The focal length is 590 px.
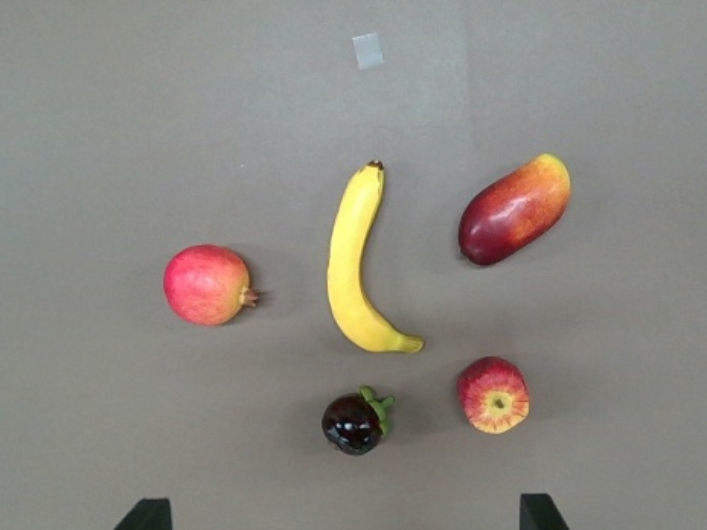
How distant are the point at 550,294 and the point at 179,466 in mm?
434

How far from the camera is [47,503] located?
25.98 inches

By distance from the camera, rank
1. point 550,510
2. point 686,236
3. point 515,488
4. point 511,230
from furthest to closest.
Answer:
point 515,488
point 686,236
point 511,230
point 550,510

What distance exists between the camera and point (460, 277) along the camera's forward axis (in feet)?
1.921

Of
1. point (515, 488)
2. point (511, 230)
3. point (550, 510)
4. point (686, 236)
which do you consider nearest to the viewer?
point (550, 510)

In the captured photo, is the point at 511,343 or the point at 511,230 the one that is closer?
the point at 511,230

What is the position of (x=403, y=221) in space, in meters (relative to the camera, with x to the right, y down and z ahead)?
(0.050, -0.042, 0.583)

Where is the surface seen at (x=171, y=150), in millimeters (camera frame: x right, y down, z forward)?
(-177, -112, 592)

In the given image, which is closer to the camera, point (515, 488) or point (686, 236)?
point (686, 236)

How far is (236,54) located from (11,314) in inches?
14.05

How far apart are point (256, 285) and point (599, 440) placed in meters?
0.390

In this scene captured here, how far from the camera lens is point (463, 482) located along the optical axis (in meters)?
0.615

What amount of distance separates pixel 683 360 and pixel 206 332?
0.489 m

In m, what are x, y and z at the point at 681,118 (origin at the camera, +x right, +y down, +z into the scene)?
(0.312, -0.140, 0.545)

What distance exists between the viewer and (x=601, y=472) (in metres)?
0.600

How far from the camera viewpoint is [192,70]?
22.82 inches

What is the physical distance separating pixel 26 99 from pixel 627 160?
586 mm

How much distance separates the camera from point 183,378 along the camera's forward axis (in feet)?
2.052

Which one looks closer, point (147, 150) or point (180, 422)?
point (147, 150)

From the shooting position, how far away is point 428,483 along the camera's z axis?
2.030 ft

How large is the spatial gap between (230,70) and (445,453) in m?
0.441

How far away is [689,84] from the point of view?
54.1cm

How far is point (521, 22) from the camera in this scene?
1.795 ft
